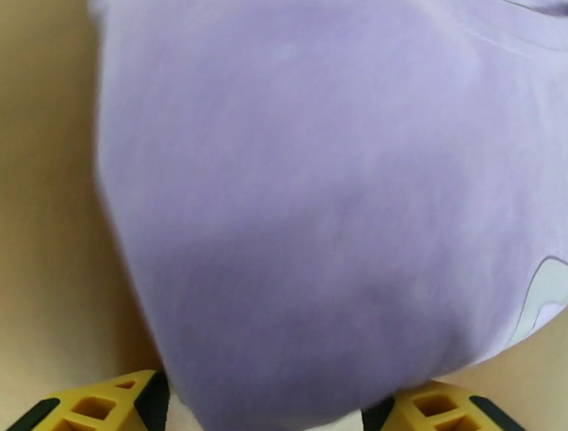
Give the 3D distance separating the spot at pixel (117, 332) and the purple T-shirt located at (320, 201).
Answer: Close to 7.4 cm.
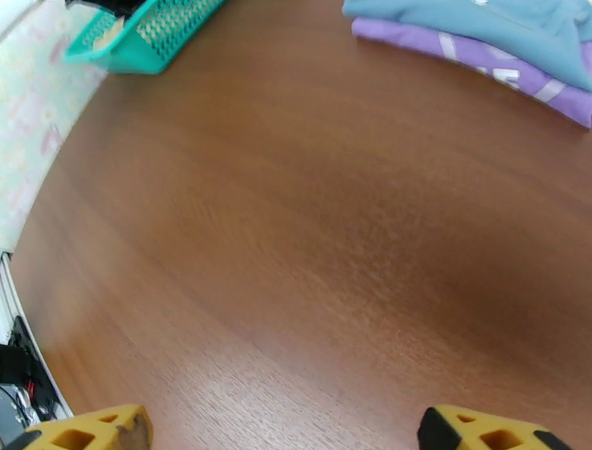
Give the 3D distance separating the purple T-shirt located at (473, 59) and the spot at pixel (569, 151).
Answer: Close to 11.1 cm.
